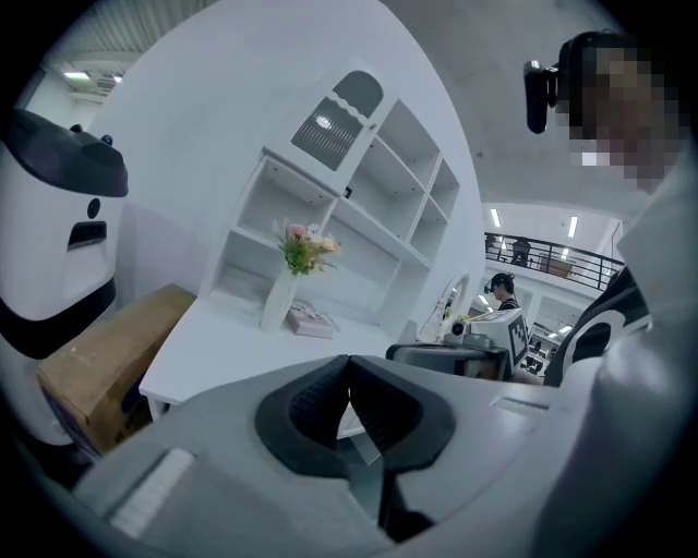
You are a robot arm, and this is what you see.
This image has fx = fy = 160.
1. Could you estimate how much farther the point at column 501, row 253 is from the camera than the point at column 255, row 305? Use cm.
~334 cm.
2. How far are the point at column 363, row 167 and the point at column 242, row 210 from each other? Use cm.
~68 cm.
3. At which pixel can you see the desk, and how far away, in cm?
column 219, row 354, 29 cm
